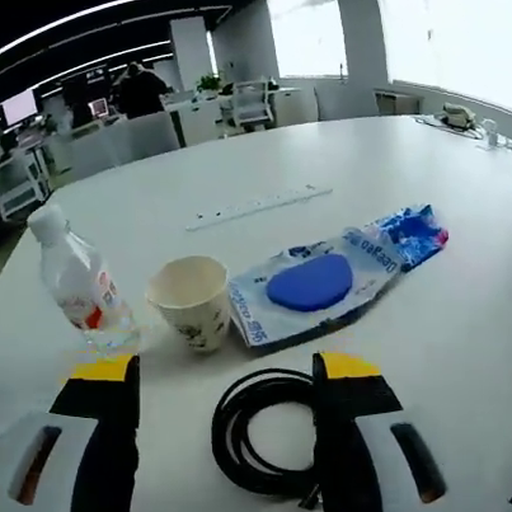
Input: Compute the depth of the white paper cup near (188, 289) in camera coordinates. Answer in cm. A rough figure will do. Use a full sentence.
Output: From the viewpoint of this photo, the white paper cup near (188, 289) is 25 cm away.
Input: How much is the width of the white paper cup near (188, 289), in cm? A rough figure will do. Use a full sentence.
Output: Width-wise, the white paper cup near (188, 289) comes in at 8 cm.
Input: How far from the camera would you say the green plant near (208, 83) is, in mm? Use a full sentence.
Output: In this image, the depth of the green plant near (208, 83) is roughly 3191 mm.
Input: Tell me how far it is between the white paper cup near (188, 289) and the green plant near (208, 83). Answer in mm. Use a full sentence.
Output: The straight-line distance between the white paper cup near (188, 289) and the green plant near (208, 83) is 3640 mm.
